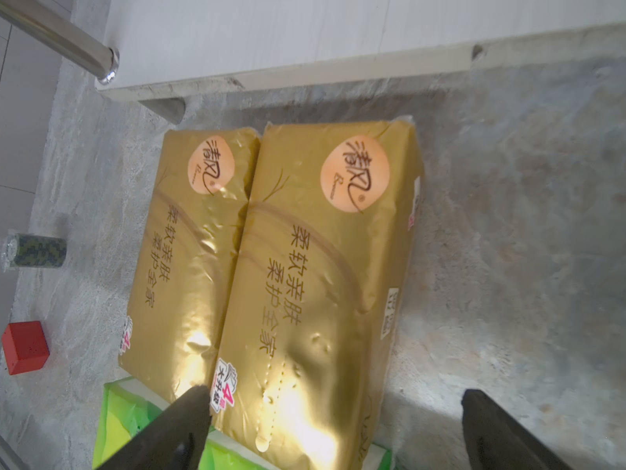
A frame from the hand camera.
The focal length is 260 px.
Prompt: To bring the stowed gold pack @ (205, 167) and the gripper together by moving only the stowed gold pack, which way should it go in the camera view: left or right?
Response: right

Prompt: Hooking the stowed gold pack and towing it leftward across the picture would take it which way, away from the centre or toward the centre?
Response: away from the centre

